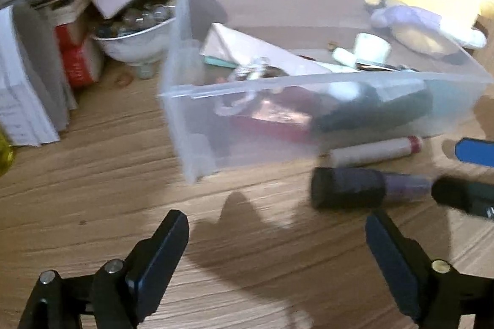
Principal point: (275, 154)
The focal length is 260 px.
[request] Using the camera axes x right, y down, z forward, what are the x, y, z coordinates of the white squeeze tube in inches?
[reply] (2.4, 0.3, 7.0)
